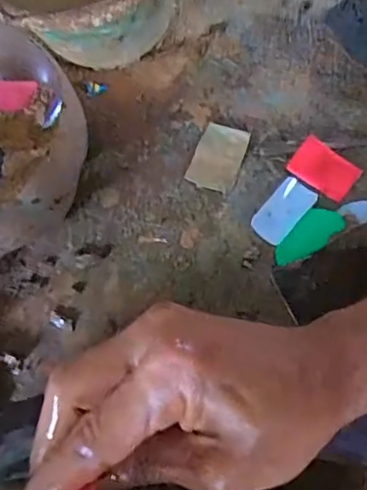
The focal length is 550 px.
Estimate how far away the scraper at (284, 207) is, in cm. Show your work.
Edges: (305, 186), (259, 237)
Physical span ≈ 7.6 cm
Apparent span = √((305 - 259)² + (237 - 186)²) = 69 px
Depth = focal length · physical span / apparent span = 550 · 7.6 / 69 = 60.6 cm
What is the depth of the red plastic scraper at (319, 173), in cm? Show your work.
Edges: (295, 150), (351, 189)
Physical span ≈ 7.7 cm
Apparent span = √((351 - 295)² + (189 - 150)²) = 68 px
Depth = focal length · physical span / apparent span = 550 · 7.7 / 68 = 62.3 cm
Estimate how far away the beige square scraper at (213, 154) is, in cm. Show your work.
Edges: (229, 127), (206, 190)
Physical span ≈ 7.7 cm
Apparent span = √((229 - 206)² + (190 - 127)²) = 67 px
Depth = focal length · physical span / apparent span = 550 · 7.7 / 67 = 63.2 cm
